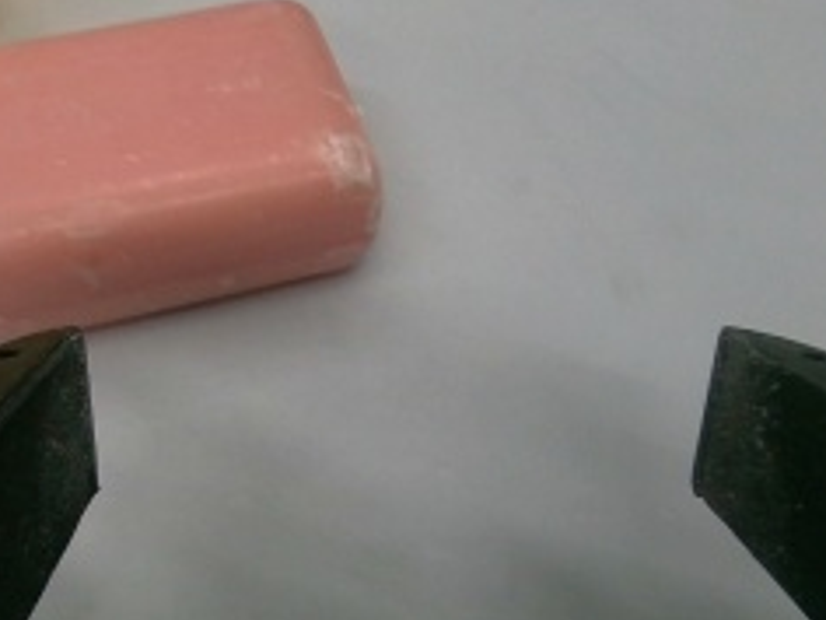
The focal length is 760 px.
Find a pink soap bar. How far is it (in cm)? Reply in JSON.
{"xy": [148, 173], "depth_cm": 12.5}
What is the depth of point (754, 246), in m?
0.155
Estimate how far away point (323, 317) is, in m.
0.145
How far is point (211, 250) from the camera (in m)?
0.128
